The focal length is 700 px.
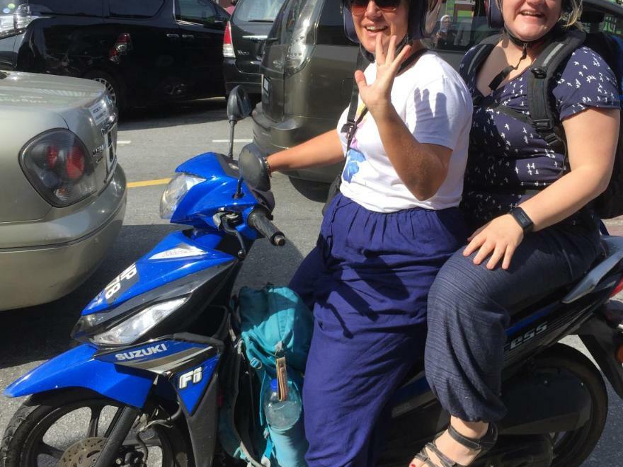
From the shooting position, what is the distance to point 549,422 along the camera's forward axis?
7.39 feet

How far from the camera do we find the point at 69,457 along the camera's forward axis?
2147 mm

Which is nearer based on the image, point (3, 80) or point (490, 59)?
point (490, 59)

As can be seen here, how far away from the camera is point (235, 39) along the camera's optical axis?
388 inches

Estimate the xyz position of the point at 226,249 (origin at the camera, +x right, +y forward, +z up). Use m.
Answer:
(-0.25, 2.04, -0.05)

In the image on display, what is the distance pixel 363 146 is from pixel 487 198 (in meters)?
0.44

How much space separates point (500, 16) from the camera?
2118 mm

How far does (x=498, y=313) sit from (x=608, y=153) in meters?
0.52

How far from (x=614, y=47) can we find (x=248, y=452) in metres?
1.60

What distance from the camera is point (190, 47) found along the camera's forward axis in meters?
10.1

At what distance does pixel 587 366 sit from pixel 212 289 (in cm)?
132

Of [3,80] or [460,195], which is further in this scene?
[3,80]

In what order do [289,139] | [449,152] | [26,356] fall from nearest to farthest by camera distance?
1. [449,152]
2. [26,356]
3. [289,139]

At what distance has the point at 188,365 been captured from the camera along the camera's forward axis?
6.46 feet

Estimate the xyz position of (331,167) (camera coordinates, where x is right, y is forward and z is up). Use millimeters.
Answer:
(157, 5407, 513)

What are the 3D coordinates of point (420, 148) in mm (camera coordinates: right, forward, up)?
(259, 1645, 202)

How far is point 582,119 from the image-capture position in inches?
72.0

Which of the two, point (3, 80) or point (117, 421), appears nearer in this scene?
point (117, 421)

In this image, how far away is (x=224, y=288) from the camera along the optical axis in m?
2.08

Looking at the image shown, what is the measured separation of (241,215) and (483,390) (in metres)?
0.82

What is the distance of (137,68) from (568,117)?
337 inches

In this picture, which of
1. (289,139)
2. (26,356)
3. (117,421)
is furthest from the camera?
(289,139)

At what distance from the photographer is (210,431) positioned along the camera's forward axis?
2.02 m
